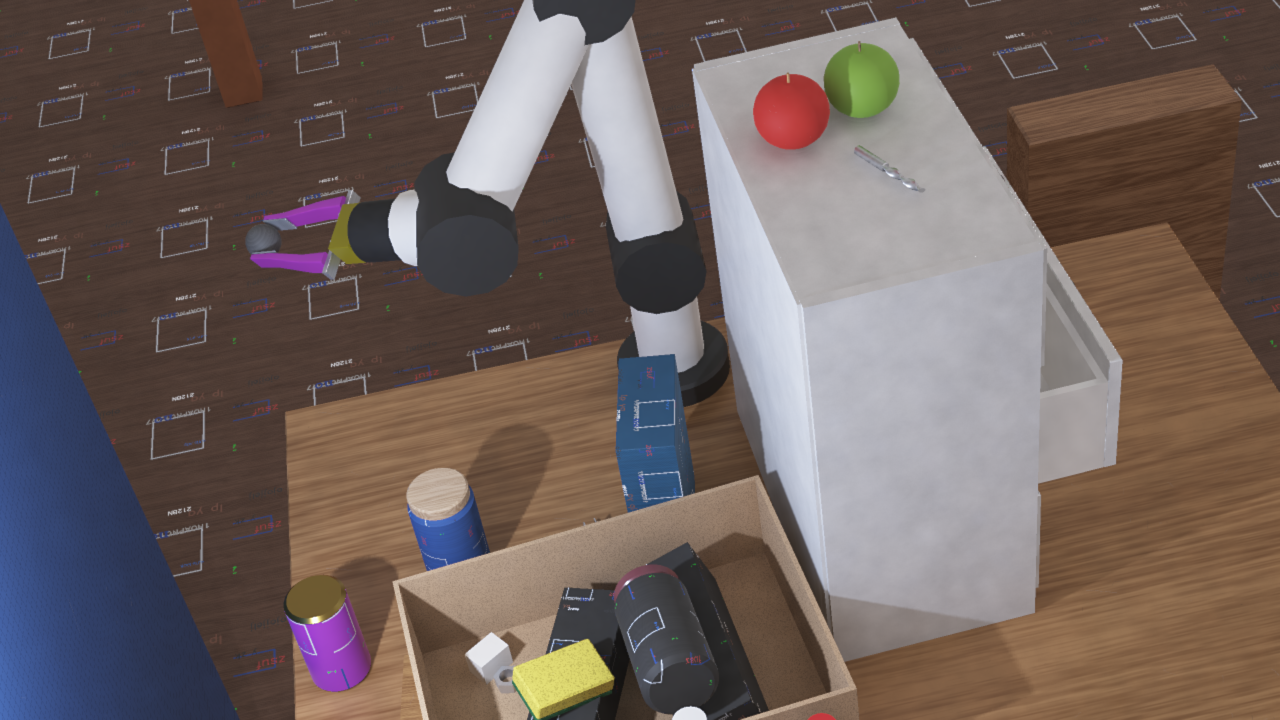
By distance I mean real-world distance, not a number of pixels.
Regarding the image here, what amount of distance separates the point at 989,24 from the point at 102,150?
2215 mm

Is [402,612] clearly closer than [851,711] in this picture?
No

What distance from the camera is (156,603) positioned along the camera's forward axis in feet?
7.610

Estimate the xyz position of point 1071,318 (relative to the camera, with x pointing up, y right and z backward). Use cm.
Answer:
(4.1, 42.6, -177.3)

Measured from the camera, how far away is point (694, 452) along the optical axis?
211.9cm

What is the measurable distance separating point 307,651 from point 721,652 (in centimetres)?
44.1

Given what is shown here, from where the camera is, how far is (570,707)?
1.766 meters

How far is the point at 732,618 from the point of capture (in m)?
1.922

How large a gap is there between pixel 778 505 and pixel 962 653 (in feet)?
0.875

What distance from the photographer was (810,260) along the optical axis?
1.586 meters

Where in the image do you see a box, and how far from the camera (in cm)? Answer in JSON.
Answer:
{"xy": [652, 432], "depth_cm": 187.1}

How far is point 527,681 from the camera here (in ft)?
5.767

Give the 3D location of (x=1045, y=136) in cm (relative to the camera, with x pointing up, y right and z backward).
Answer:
(31.7, 57.6, -255.3)

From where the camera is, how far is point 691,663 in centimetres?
168.2

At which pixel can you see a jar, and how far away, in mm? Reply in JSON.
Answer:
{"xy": [445, 518], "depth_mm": 1922}

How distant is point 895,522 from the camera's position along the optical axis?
5.714 ft

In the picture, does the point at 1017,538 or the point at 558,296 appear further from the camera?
the point at 558,296

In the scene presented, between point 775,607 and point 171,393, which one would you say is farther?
point 171,393

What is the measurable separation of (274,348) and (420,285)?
34.3cm
